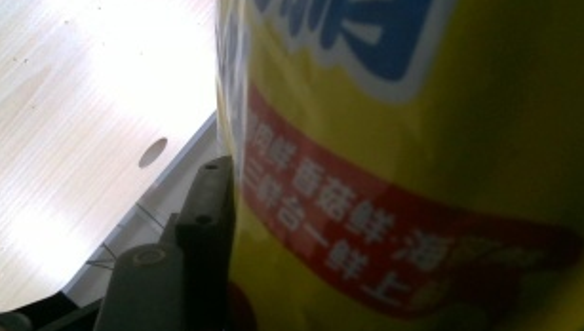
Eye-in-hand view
### camera to the spot at 174,27 distance pls
(in metres) Answer in a sentence.
From the lens, the spot at 174,27 is about 0.362 metres away.

### Depth reading at the spot at 54,181? (in metres) Answer in a sentence.
Seen from the camera, the spot at 54,181 lies at a depth of 0.379 metres.

### Camera-to-spot at 219,194 range? (in metres) Answer in a sentence.
From the look of it, the spot at 219,194 is 0.093 metres from the camera.

